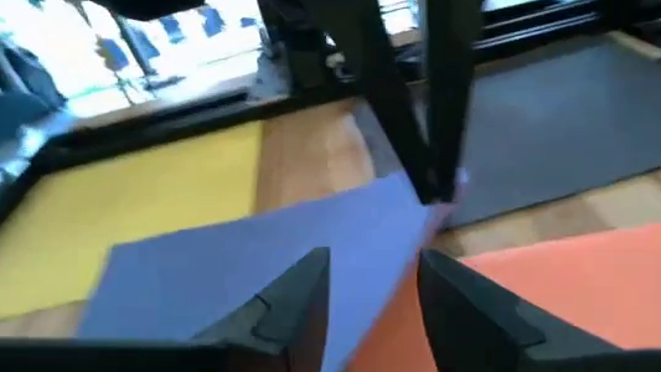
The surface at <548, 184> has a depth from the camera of 12 inches.
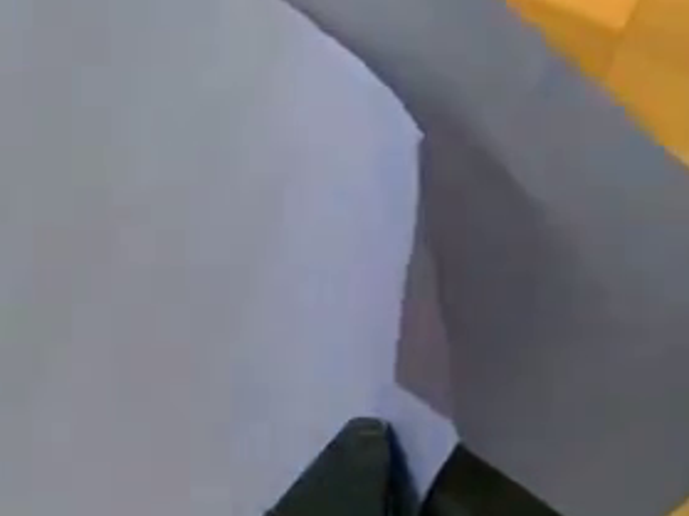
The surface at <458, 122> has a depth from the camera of 5 inches.
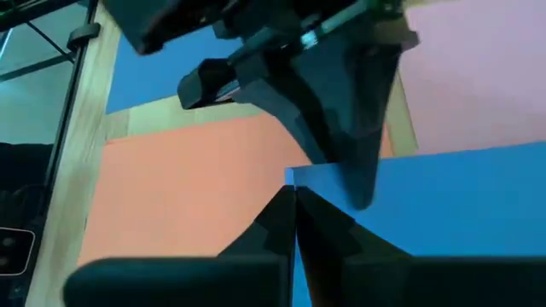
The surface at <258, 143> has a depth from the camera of 10 inches.
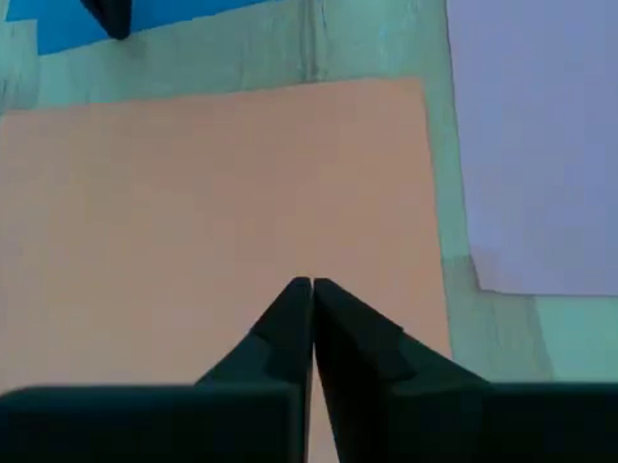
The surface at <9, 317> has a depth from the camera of 10 inches.
